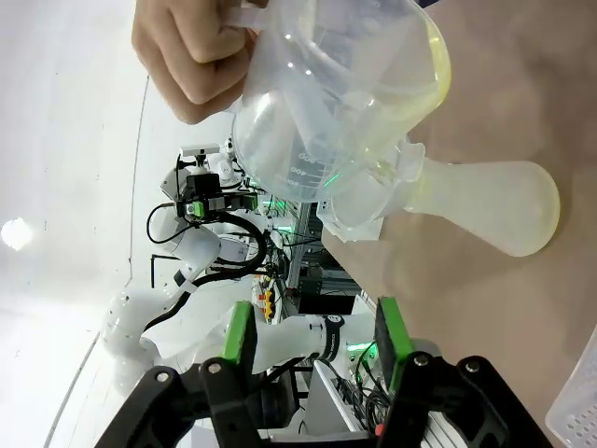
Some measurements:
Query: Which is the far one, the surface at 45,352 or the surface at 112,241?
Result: the surface at 112,241
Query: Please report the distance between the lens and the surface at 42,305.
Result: 3.77 meters
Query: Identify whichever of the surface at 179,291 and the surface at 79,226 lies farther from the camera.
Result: the surface at 79,226
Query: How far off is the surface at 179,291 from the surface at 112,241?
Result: 3.94 meters
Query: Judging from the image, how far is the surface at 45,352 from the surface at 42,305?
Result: 1.02 meters
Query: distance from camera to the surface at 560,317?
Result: 0.26 meters
